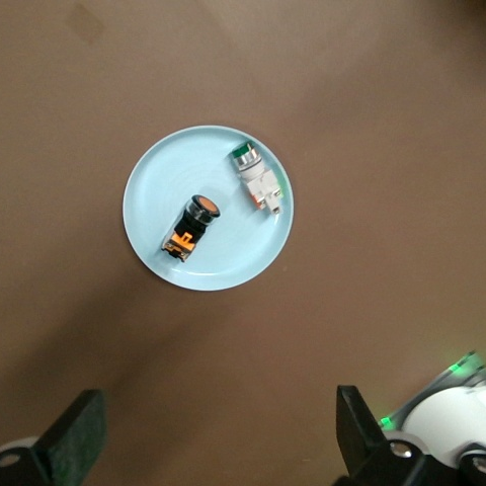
From the end effector fingertips to the light blue plate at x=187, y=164 it is three hundred two millimetres.
